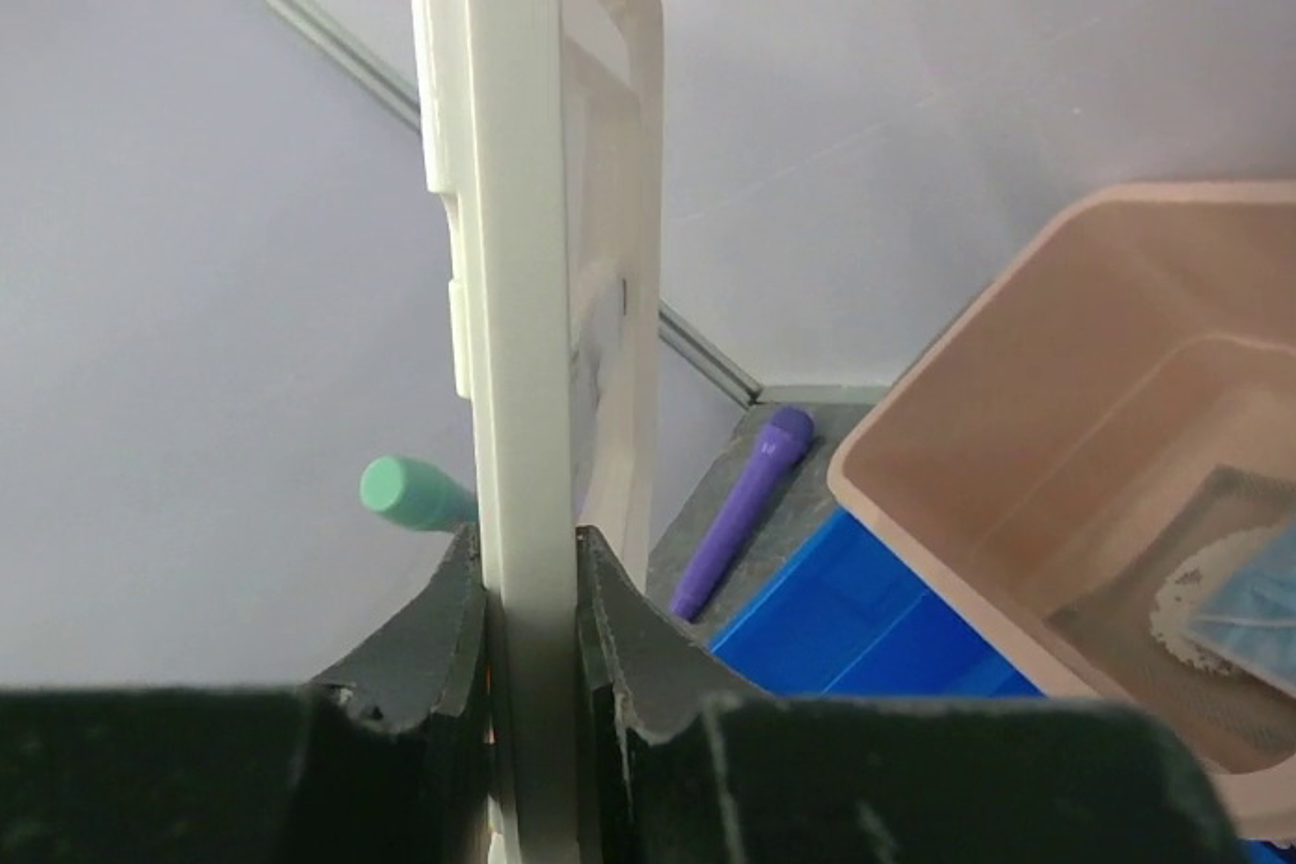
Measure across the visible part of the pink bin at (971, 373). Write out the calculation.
Actual size ≈ 20.9 cm
Opposite edges: (850, 512), (1291, 512)
Size in the image = 1291 - 850 = 441 px
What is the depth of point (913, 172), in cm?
50.5
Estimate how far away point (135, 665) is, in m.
0.886
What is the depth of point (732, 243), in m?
0.738
